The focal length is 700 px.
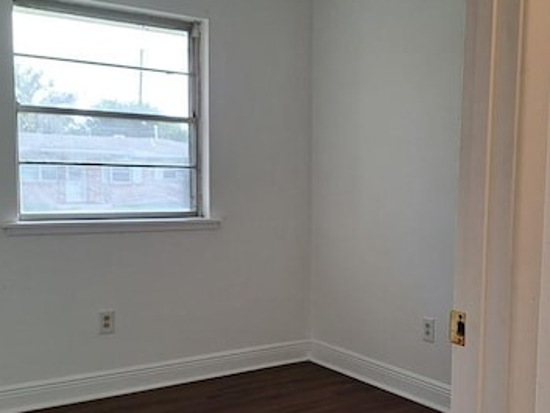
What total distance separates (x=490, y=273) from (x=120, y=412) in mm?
2723

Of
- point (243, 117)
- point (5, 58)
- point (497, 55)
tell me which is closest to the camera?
point (497, 55)

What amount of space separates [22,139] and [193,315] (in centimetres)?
126

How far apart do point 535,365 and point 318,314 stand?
3.19 meters

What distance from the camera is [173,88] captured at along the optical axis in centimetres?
391

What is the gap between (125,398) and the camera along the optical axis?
3643mm

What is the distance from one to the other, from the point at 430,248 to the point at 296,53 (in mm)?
1482

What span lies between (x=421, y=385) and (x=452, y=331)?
2468mm

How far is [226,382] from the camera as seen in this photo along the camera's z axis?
3.88 metres

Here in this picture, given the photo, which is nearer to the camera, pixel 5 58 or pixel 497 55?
pixel 497 55

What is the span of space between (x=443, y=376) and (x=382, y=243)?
31.0 inches

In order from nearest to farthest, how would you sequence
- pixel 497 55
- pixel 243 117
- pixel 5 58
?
pixel 497 55, pixel 5 58, pixel 243 117

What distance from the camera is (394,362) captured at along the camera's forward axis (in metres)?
3.70

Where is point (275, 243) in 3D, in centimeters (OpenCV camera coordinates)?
(0, 22, 419)

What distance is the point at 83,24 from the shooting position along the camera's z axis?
3.64 m

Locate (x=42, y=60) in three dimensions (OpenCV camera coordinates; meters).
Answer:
(-1.10, -0.69, 3.53)

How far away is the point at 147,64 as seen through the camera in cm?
382

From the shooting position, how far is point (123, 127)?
148 inches

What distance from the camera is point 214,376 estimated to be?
13.0 ft

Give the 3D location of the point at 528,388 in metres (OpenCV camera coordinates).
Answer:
(0.42, 0.30, 1.10)

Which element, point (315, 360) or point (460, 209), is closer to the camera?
point (460, 209)

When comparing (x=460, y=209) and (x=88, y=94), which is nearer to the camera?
(x=460, y=209)

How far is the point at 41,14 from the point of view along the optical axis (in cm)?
353
